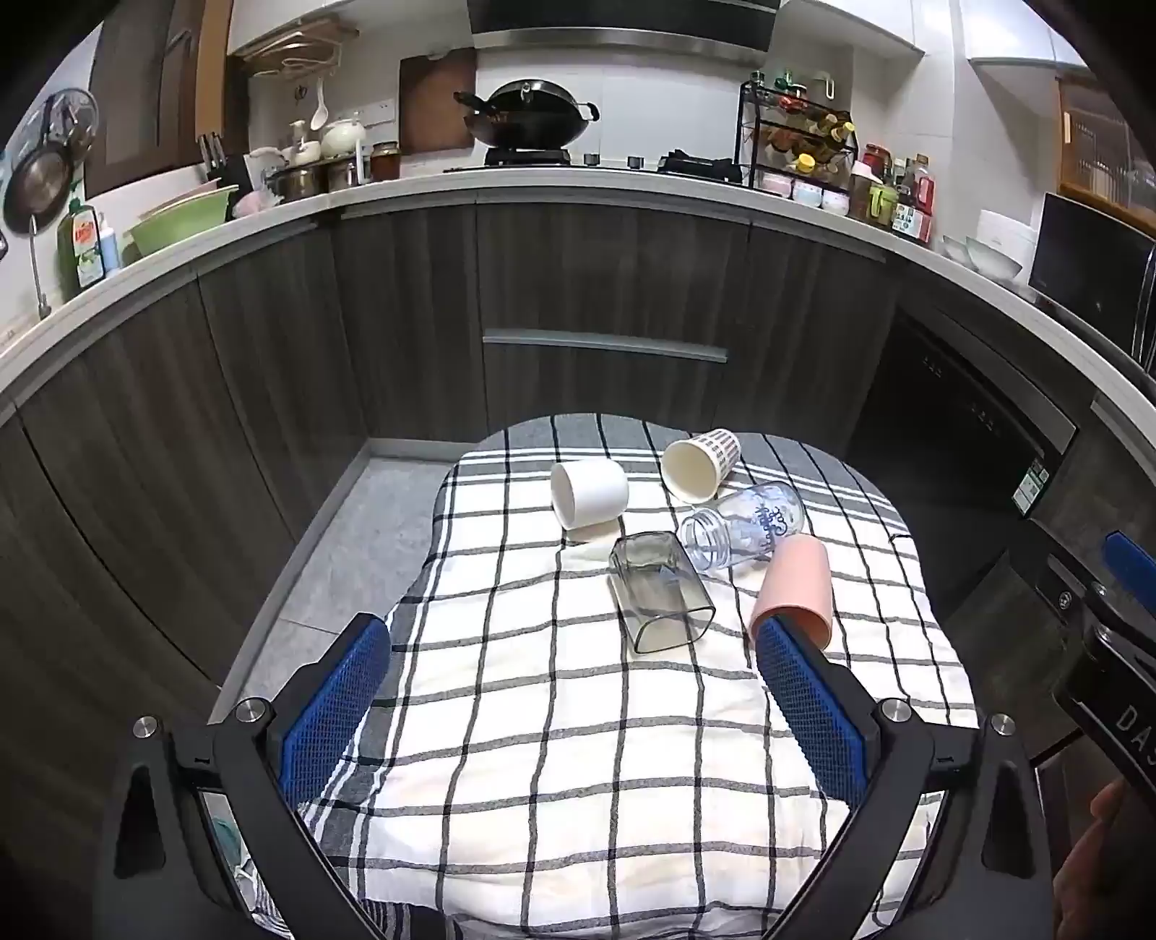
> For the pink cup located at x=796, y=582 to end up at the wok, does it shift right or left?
left
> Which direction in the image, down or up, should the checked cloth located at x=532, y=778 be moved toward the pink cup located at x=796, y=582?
up
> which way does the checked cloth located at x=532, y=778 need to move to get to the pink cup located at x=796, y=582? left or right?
right
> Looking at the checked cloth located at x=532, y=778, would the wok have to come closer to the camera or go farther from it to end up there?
closer
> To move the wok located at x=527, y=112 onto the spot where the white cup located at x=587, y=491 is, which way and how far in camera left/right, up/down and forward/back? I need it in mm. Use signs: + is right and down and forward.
[120, 902, -342]
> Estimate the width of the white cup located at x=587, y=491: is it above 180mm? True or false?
false
